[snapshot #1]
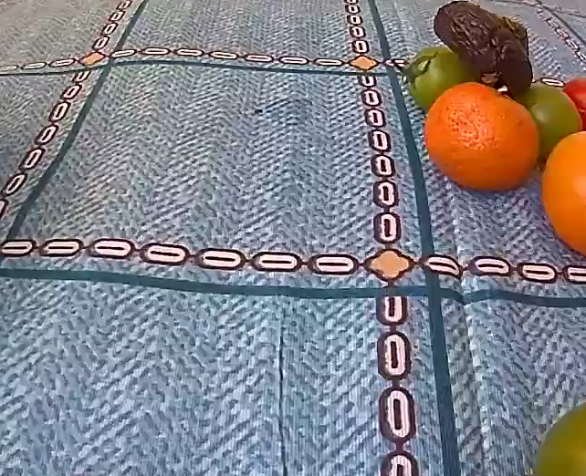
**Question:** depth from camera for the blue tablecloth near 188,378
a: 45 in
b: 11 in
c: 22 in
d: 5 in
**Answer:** d

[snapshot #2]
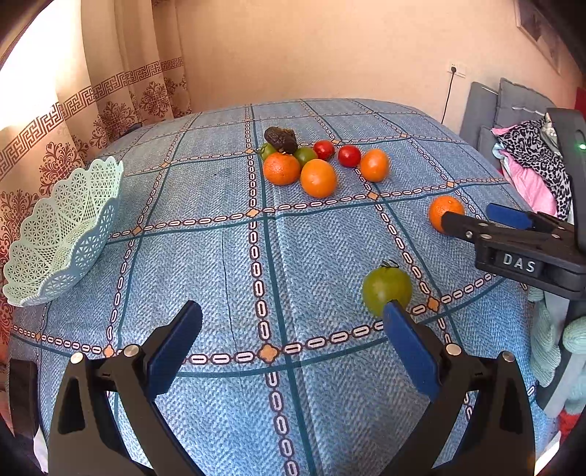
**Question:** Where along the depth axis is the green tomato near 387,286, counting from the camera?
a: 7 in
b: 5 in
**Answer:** b

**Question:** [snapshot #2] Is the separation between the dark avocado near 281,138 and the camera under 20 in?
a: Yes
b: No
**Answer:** a

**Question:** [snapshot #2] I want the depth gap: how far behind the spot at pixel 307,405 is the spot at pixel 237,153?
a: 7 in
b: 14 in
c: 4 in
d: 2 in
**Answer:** a

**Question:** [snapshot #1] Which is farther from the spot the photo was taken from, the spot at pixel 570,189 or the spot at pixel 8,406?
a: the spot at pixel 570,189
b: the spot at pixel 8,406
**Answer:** a

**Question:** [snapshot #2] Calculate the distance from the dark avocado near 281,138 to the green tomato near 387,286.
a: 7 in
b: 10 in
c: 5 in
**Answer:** a

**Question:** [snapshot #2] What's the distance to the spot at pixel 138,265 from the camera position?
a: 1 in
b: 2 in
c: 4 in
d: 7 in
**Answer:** d

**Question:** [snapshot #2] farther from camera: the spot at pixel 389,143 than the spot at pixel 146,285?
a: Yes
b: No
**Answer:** a

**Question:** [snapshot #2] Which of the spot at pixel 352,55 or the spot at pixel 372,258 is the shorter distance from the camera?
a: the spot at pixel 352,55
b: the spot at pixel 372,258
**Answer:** b

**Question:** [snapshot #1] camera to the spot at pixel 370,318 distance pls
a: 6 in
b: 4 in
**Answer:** a

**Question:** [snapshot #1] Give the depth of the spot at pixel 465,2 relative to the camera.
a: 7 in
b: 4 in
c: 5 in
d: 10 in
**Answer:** a

